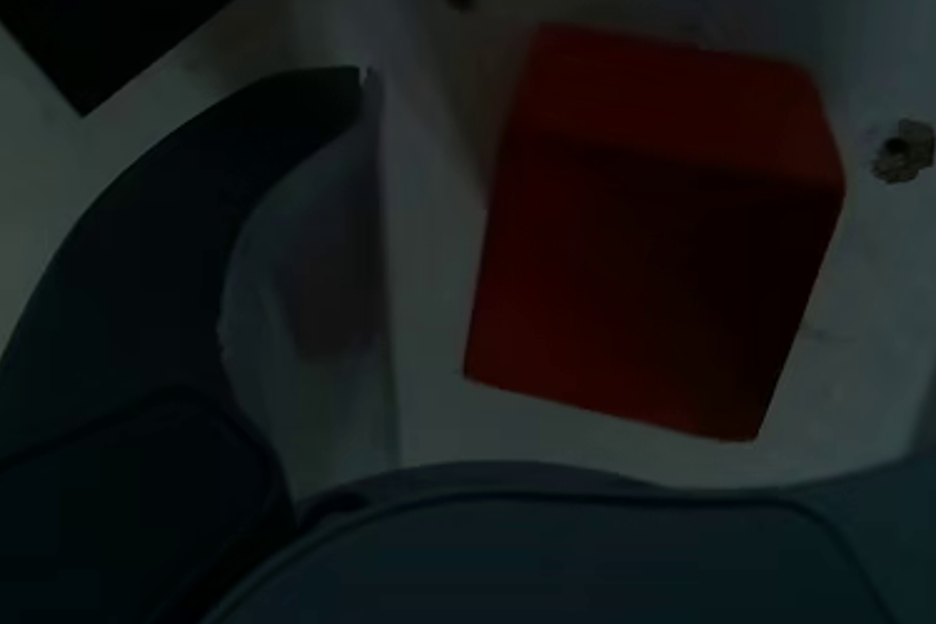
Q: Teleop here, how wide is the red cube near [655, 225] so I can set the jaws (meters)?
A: roughly 0.04 m
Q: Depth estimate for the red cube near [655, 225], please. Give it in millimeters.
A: roughly 110 mm
